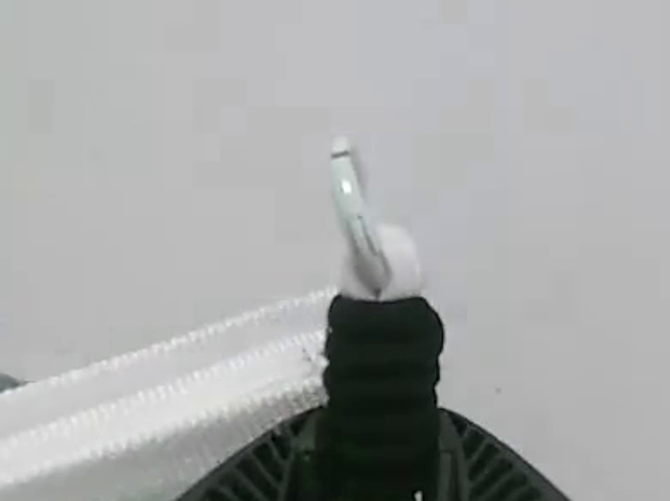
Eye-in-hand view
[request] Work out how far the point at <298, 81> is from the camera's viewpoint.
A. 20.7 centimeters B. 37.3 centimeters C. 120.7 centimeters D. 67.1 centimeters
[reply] B
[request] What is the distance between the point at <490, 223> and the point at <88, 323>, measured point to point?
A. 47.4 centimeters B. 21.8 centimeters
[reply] B
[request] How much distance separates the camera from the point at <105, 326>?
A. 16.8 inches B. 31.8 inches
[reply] A
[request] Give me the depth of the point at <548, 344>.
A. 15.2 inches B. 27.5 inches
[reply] A
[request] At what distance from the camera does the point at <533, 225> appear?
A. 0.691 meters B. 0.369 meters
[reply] B
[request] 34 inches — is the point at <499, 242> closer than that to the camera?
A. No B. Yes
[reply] B
